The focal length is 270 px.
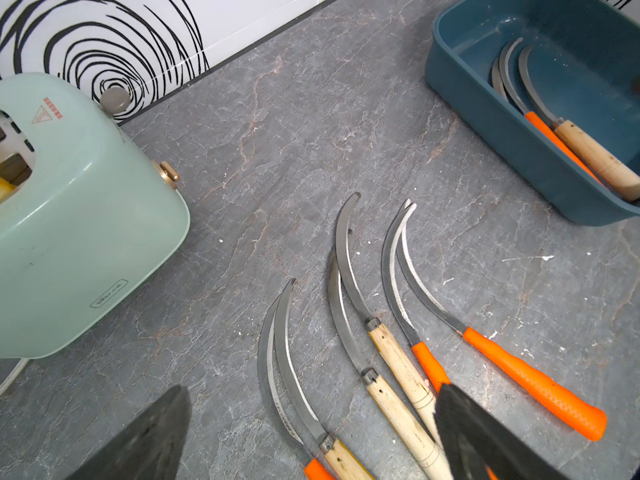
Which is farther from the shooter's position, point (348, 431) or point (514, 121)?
point (514, 121)

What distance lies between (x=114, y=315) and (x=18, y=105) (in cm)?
21.1

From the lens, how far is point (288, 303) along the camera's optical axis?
1.053ft

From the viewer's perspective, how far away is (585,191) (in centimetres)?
31.4

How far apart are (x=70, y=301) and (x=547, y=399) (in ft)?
1.583

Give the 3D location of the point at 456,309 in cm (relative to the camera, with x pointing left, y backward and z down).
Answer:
(-16.3, -32.7, 7.9)

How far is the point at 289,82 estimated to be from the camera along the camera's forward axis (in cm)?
42.7

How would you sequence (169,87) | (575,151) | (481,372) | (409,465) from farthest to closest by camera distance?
(169,87) → (575,151) → (481,372) → (409,465)

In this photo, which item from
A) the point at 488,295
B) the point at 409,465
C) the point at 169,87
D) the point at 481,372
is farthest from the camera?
the point at 169,87

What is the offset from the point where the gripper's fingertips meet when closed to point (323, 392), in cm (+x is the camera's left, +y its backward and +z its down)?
(-0.7, -19.9, 10.5)

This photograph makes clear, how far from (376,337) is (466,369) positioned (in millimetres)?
109

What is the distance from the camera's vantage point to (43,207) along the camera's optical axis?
0.183 metres

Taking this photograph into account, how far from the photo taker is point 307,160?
0.384 metres

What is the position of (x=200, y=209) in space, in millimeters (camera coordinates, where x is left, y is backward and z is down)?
(160, -354, -38)

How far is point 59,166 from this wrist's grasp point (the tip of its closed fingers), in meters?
0.229

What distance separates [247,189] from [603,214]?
0.429 meters

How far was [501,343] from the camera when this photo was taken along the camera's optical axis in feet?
1.039

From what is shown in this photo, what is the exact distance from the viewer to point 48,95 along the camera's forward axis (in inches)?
7.94

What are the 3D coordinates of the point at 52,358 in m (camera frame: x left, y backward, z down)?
(0.303, -0.292, 0.125)

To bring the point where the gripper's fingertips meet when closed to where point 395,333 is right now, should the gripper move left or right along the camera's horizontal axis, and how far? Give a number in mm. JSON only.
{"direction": "right", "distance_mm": 90}

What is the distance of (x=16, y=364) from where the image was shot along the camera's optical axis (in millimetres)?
288

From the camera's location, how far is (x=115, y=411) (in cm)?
27.9

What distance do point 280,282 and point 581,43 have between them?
1.861 ft

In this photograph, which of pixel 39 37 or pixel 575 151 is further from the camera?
pixel 575 151

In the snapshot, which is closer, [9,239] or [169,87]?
[9,239]

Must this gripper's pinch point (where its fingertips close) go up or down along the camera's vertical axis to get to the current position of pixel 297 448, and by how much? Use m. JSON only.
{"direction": "down", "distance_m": 0.149}

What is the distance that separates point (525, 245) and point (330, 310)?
10.43 inches
